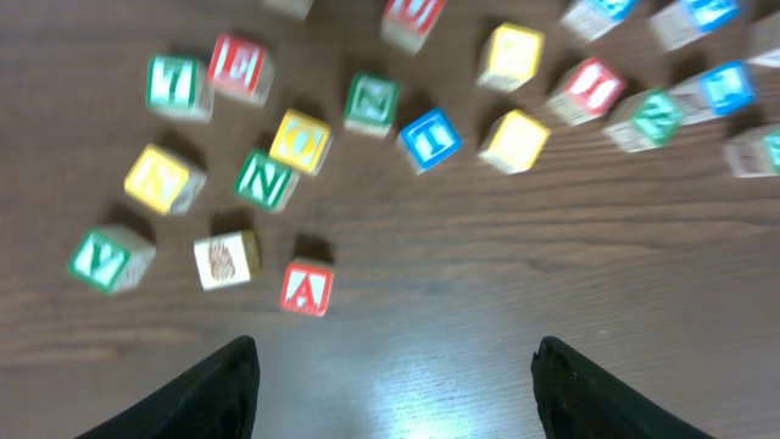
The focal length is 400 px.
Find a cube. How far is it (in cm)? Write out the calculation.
Pixel: (112, 260)
Edge pixels: (83, 241), (141, 276)
Span in pixels = √((141 − 83)² + (276 − 241)²) = 68 px
Real span ≈ 4.1 cm
Depth = focal length × real span ÷ span in pixels = 400 × 4.1 ÷ 68 = 24.1 cm
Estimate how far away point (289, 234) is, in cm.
28.1
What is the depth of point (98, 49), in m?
0.27
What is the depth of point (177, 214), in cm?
27.5
